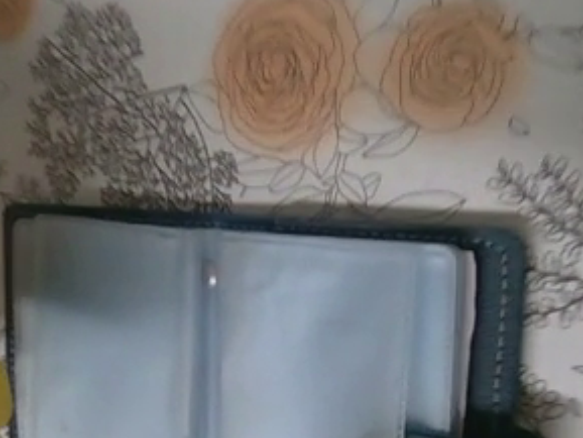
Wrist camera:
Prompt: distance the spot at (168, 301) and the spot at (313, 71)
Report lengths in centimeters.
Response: About 6.8 centimeters

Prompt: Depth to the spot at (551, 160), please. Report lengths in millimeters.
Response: About 163 millimeters

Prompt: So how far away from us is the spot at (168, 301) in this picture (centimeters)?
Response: About 20.3 centimeters

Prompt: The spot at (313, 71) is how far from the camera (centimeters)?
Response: About 19.0 centimeters

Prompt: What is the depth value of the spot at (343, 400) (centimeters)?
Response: About 17.5 centimeters

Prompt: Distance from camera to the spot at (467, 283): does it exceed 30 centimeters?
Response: Nope

